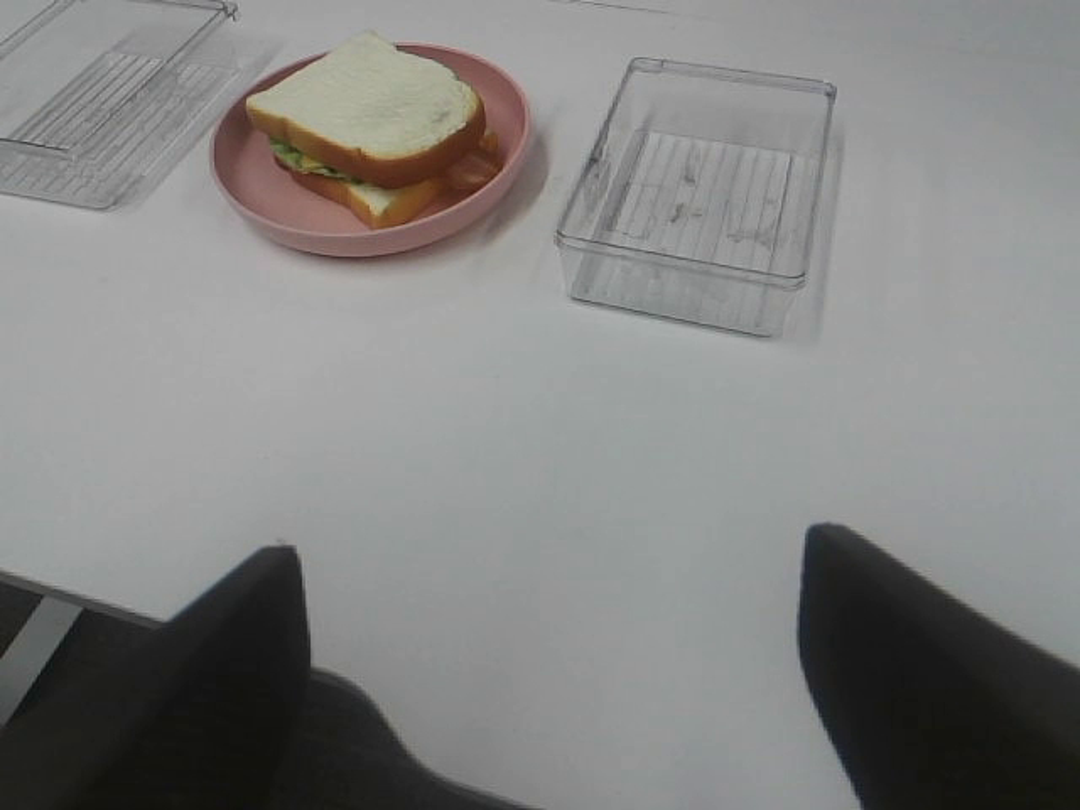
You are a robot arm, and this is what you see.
the bread slice at (377, 110) span across (centimetres): 12
camera-to-pink plate at (287, 211) distance (centimetres): 53
distance between the pink plate at (287, 211) and the bread slice at (377, 110) (centimetres): 8
